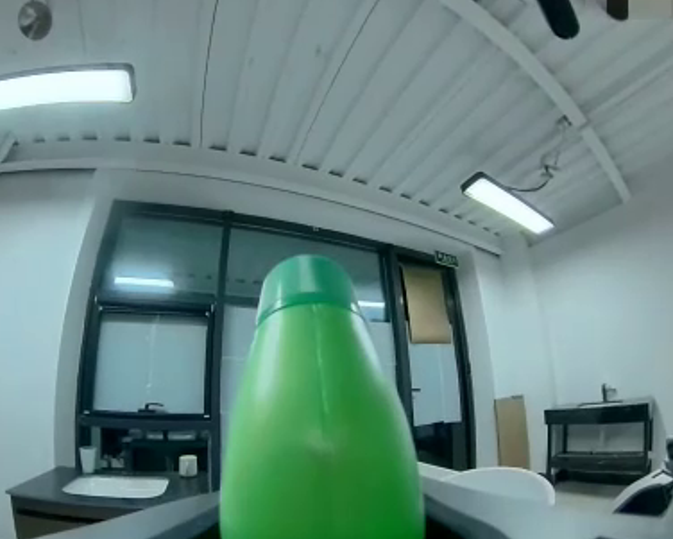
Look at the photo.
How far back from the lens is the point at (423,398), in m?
2.28 m

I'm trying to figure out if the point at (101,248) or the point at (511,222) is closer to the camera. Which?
The point at (101,248)

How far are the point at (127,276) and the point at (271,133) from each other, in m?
1.44 m

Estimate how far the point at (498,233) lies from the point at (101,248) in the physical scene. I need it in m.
3.91 m

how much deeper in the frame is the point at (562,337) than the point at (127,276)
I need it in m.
0.74 m

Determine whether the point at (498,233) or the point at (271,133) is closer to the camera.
The point at (271,133)

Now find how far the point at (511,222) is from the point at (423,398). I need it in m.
2.17 m

